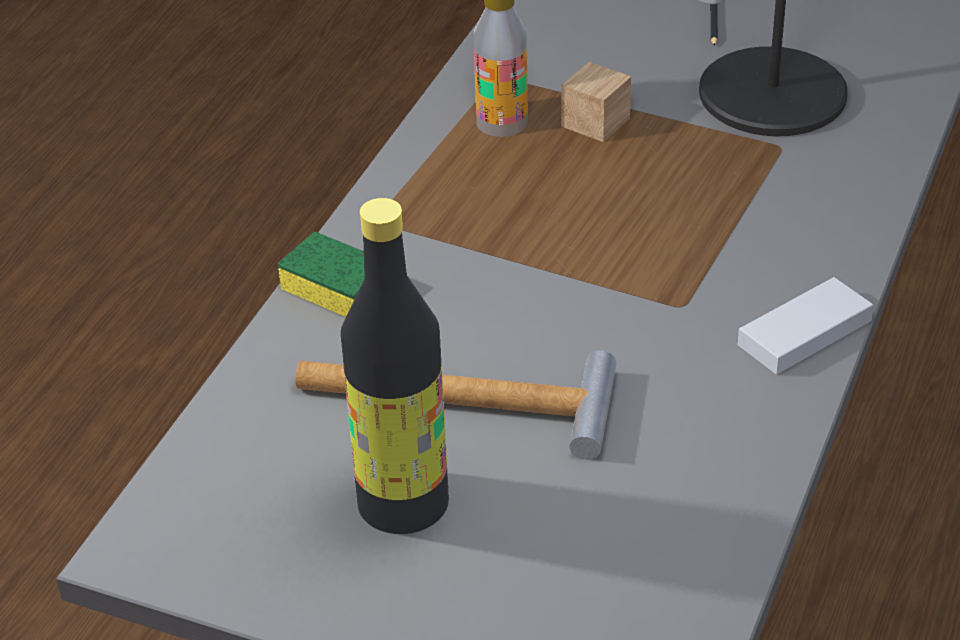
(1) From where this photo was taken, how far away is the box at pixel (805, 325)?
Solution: 1.69 metres.
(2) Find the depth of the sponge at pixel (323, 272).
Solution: 1.75 metres.
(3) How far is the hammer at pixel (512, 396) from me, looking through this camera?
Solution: 1.63 metres.
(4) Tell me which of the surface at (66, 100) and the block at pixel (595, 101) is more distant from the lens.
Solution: The surface at (66, 100).
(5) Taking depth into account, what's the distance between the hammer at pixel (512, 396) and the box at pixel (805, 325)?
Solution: 0.28 metres.
